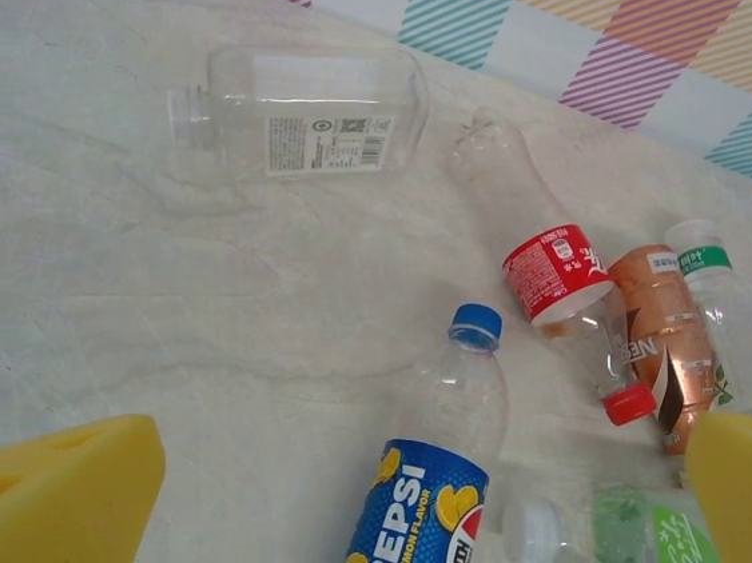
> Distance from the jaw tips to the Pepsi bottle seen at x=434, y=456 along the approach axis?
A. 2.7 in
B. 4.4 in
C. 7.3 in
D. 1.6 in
B
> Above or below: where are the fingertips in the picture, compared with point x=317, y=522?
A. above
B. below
A
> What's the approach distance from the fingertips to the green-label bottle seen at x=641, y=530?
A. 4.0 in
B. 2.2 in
A
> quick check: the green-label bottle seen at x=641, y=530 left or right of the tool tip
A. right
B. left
A
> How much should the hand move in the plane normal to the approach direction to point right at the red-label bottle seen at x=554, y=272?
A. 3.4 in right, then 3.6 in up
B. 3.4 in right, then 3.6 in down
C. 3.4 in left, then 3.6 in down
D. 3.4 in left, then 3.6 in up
B
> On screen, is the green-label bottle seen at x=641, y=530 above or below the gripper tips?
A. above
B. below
B
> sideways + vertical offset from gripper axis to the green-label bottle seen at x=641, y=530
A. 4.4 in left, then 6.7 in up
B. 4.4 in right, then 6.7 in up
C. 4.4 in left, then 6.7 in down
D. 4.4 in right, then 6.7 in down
D
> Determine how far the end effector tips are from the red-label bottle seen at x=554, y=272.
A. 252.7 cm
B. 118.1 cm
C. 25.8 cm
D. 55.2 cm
C
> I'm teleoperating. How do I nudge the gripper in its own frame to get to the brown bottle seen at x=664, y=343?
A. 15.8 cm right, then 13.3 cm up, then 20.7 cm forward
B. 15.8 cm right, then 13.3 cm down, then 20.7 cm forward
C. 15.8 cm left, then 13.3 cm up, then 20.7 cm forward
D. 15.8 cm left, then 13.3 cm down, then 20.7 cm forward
B
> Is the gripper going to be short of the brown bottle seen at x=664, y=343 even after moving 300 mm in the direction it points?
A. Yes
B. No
B
